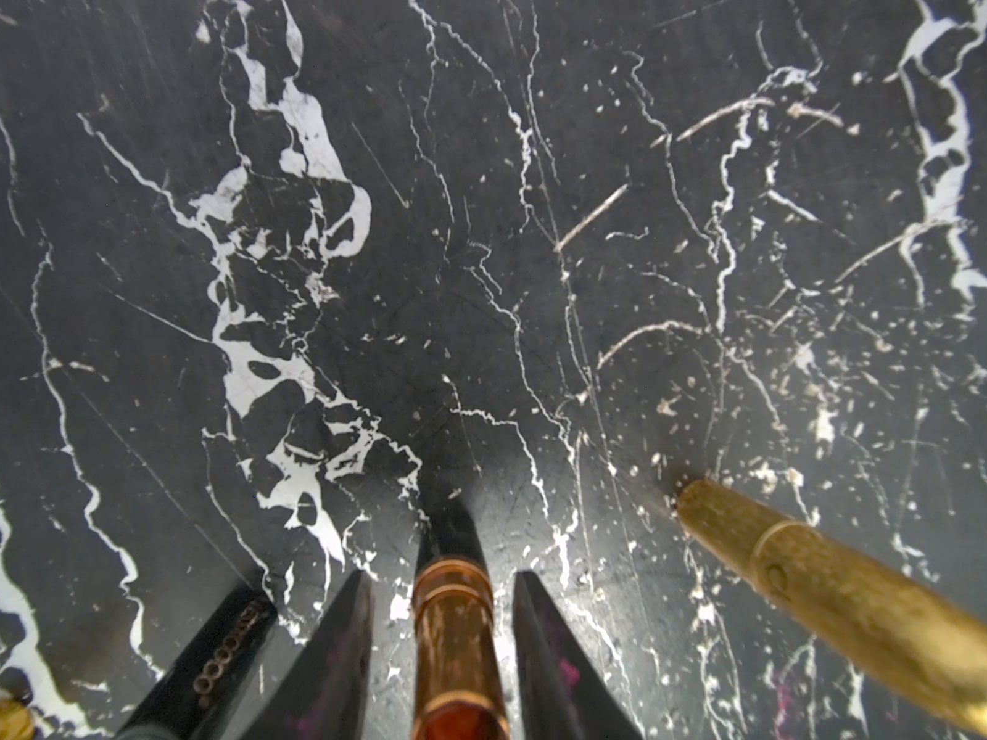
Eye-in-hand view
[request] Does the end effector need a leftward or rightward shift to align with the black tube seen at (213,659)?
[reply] Left.
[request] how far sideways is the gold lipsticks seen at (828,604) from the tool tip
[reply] Right 7.5 cm.
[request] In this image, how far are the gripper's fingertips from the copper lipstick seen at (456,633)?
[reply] Approx. 1.5 cm.
